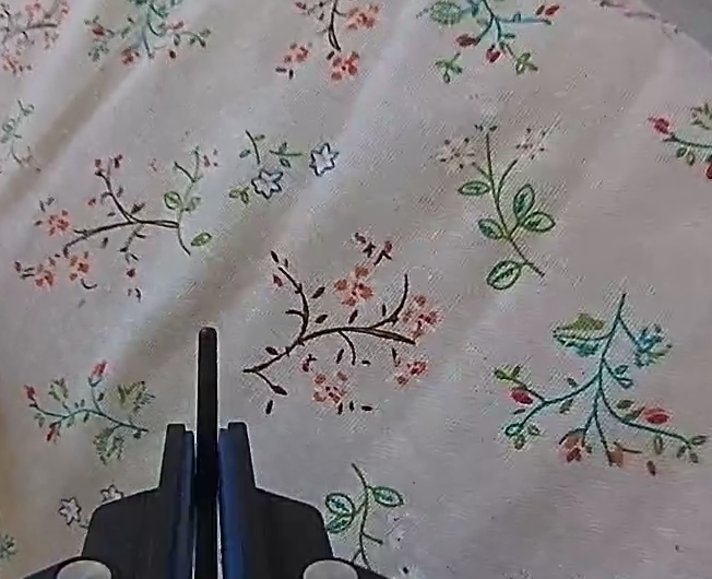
Operator: In this photo, does the spot at column 156, row 173 lie less than 0.3 m from the point the shot was taken from? Answer yes or no.
Robot: Yes.
Operator: In this photo, does the spot at column 339, row 155 lie less than 0.1 m from the point the shot was taken from? Answer yes or no.
Robot: No.
Operator: In this photo, does the spot at column 161, row 95 lie less than 0.4 m from the point the shot was taken from? Answer yes or no.
Robot: Yes.
Operator: In this photo, does the spot at column 527, row 271 lie less than 0.3 m from the point the shot was taken from? Answer yes or no.
Robot: Yes.
Operator: In this photo, does the spot at column 46, row 234 lie less than 0.4 m from the point the shot was taken from? Answer yes or no.
Robot: Yes.
Operator: In this photo, does the spot at column 544, row 491 lie less than 0.07 m from the point the shot was taken from? Answer yes or no.
Robot: No.
